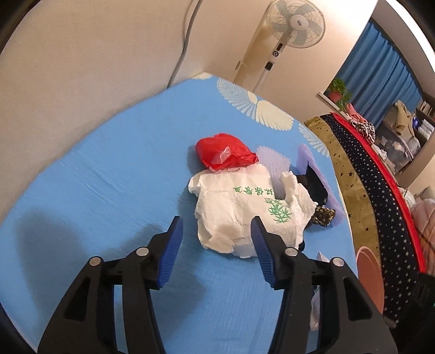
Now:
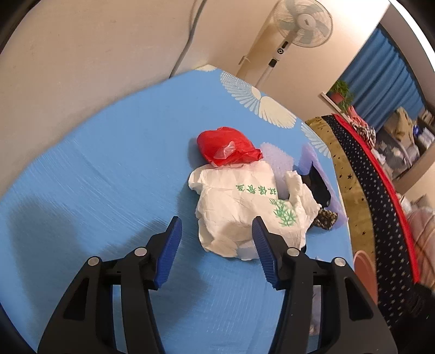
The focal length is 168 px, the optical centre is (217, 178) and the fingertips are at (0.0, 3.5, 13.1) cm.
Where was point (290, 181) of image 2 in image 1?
[286, 181]
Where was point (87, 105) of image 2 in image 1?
[90, 118]
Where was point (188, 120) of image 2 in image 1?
[187, 129]
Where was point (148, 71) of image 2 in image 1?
[146, 83]
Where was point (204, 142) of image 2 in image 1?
[201, 148]
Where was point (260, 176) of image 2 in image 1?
[257, 178]
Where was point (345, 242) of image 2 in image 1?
[346, 239]
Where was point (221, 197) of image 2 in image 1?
[218, 198]
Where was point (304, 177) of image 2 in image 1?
[300, 177]
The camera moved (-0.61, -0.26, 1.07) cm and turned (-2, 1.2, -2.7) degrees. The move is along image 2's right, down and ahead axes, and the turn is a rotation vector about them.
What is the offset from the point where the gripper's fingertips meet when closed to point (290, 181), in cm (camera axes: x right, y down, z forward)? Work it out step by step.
Same point in image 1: (286, 181)
Lens distortion: small
With the camera's turn undone = (286, 181) rotated by (2, -1.2, 2.7) degrees = (282, 178)
Shift in x = 282 − 290 = -8 px, too small to triangulate
Depth ≈ 17.5 cm
Right of the camera ≈ 8.2 cm
Down from the camera ≈ 0.4 cm
Offset = (right, down, depth) − fingertips = (8.2, 0.4, 17.5) − (0.0, 3.5, 13.1) = (8.2, -3.1, 4.4) cm
Would closing now pinch that exact spot? no
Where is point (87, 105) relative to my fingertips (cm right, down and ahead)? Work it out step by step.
Same point in image 1: (90, 118)
Lens distortion: too large to triangulate
Depth ≈ 13.7 cm
Right of the camera ≈ -15.2 cm
Down from the camera ≈ -8.5 cm
Offset = (right, down, depth) − fingertips = (-15.2, -8.5, 13.7) − (0.0, 3.5, 13.1) = (-15.2, -12.0, 0.6) cm
Would closing now pinch that exact spot? no
